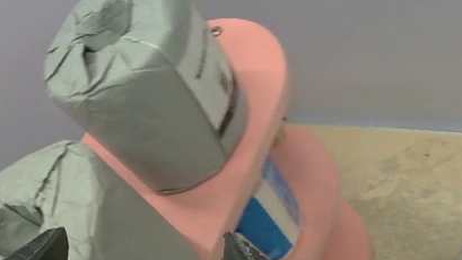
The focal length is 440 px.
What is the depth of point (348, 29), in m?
0.562
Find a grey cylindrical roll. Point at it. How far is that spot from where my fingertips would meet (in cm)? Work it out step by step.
Where the fingertips would meet: at (144, 238), depth ≈ 14.8 cm
Grey cylindrical roll: at (140, 71), depth ≈ 23.6 cm
Ahead = object depth − fingertip depth = 23.6 − 14.8 = 8.8 cm
Right of the fingertips ≈ -0.7 cm
Down from the fingertips ≈ -7.4 cm
Total distance = √(ahead² + right² + down²) = √(8.8² + (-0.7)² + (-7.4)²) = 11.5 cm
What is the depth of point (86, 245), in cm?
18.5
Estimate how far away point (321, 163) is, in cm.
46.5
